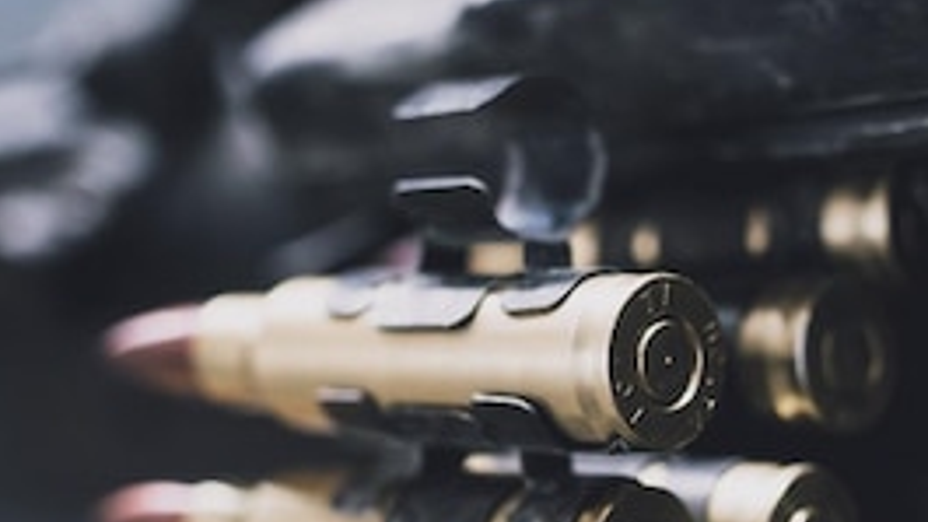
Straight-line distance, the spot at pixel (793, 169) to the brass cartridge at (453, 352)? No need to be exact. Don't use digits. three centimetres
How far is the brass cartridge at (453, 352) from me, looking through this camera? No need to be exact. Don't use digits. seventeen centimetres
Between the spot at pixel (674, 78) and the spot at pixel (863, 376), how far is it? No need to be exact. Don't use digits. two centimetres
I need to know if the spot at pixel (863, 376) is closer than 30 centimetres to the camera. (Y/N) Y
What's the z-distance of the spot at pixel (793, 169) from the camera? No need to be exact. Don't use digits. eighteen centimetres
